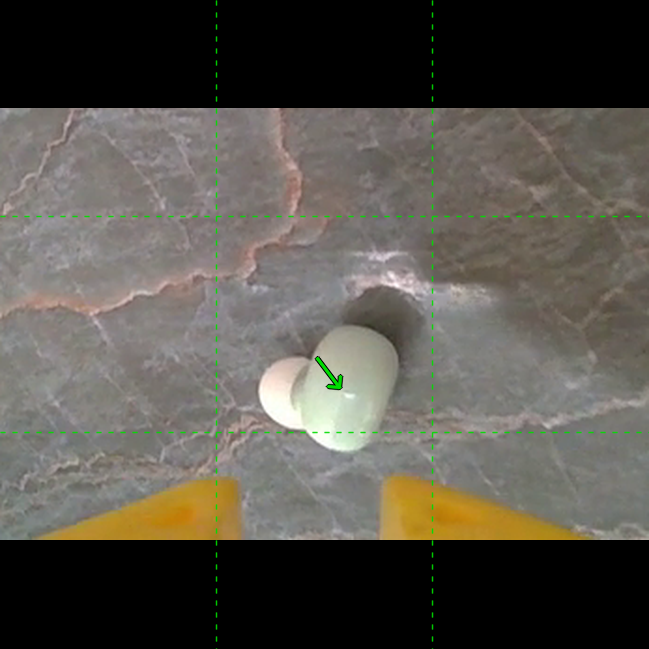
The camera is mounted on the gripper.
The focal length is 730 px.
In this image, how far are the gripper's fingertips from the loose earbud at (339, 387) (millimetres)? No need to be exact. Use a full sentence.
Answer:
The loose earbud at (339, 387) is located 26 mm from the end effector's fingertips.
